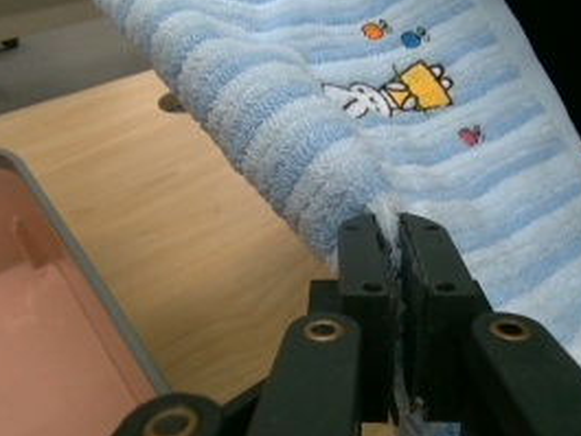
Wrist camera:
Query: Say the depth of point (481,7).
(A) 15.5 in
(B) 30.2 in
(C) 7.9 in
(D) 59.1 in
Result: C
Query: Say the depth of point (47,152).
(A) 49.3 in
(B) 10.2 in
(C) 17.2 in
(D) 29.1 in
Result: C
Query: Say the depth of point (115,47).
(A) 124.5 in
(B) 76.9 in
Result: B
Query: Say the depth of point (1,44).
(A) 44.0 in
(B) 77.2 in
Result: B
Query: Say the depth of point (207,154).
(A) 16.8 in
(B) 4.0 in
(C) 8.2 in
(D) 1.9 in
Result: A
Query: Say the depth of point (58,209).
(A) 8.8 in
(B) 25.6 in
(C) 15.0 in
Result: C
